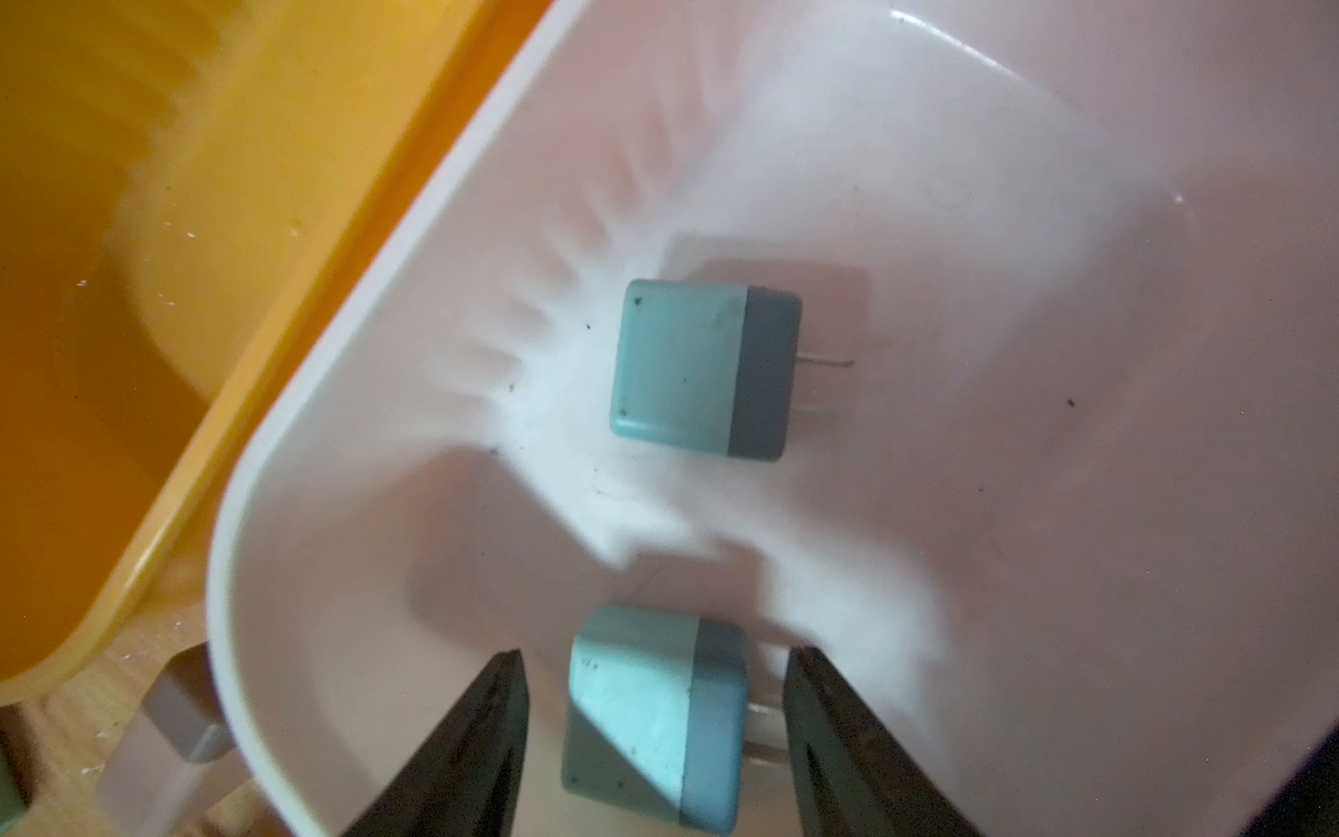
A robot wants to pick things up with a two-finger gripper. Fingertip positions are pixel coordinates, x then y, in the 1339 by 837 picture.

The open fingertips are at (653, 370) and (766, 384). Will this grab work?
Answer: No

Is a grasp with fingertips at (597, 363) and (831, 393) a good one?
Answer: Yes

